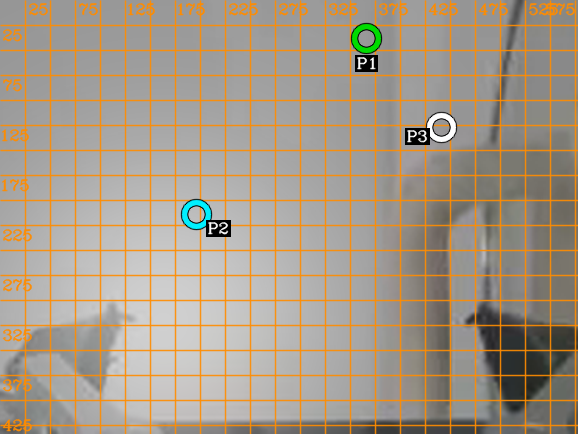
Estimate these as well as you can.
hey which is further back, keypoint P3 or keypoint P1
keypoint P1
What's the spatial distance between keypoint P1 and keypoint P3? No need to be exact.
around 13 centimetres
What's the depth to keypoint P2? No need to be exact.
around 56 centimetres
